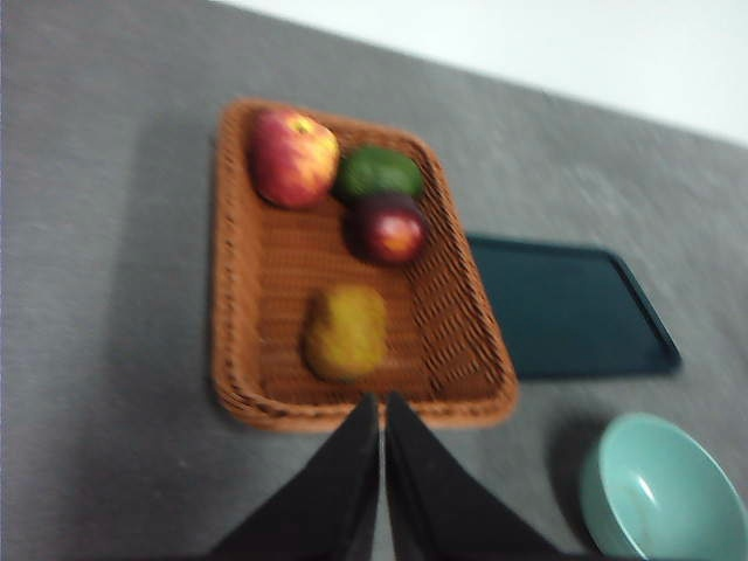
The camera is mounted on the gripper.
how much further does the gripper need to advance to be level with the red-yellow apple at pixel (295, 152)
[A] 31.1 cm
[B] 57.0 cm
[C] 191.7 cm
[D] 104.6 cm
[A]
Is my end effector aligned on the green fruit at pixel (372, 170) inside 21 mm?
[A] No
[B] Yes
[B]
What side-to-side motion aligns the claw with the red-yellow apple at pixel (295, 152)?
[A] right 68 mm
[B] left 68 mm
[B]
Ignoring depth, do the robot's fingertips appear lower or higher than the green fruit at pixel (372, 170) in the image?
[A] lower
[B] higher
[A]
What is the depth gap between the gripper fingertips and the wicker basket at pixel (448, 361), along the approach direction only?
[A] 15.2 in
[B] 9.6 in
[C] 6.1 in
[B]
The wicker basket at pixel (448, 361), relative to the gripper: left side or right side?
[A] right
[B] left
[A]
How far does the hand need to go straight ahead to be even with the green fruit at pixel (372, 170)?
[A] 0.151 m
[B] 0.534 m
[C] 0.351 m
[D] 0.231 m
[C]
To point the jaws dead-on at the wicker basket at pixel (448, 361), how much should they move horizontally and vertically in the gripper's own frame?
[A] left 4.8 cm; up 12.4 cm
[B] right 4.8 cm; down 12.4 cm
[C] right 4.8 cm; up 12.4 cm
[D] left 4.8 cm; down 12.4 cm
[B]
